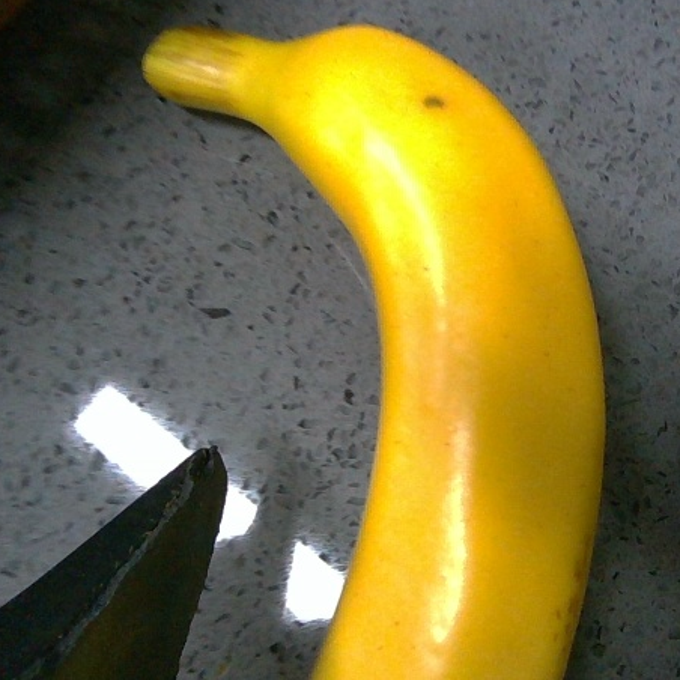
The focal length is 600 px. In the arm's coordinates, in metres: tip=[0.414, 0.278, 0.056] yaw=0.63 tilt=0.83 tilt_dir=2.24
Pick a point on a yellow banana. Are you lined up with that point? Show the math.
Yellow banana: at (446, 334)
Going straight down, the gripper lands at: (448, 460)
Offset right in the picture ≈ -0.001 m
Offset up in the picture ≈ 0.018 m
Picture right, in the arm's axes = (cos(yaw), sin(yaw)) = (cos(0.63), sin(0.63)) = (0.808, 0.589)
Picture up, in the arm's axes = (-sin(yaw), cos(yaw)) = (-0.589, 0.808)
Move = offset right · picture right + offset up · picture up = -0.001 · (0.808, 0.589) + 0.018 · (-0.589, 0.808) = (-0.011, 0.014) m
New position = tip + move = (0.414, 0.278) + (-0.011, 0.014) = (0.403, 0.292) m
Length of the move = √((-0.011)² + 0.014²) = 0.018 m
Lined up (within 0.02 m)? 0.018 < 0.02, so yes
